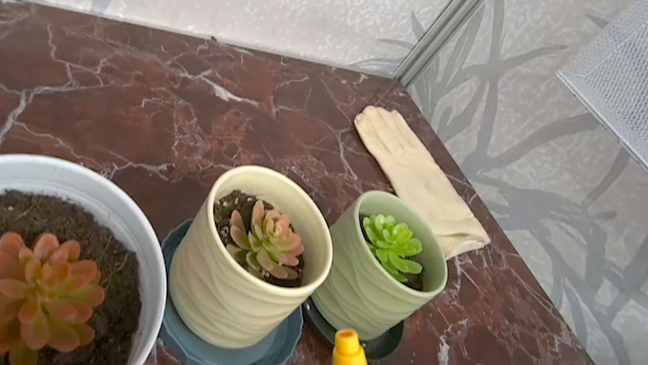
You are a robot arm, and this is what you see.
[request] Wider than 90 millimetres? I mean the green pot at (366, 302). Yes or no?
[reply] Yes
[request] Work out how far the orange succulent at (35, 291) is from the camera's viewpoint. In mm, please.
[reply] Its depth is about 215 millimetres.
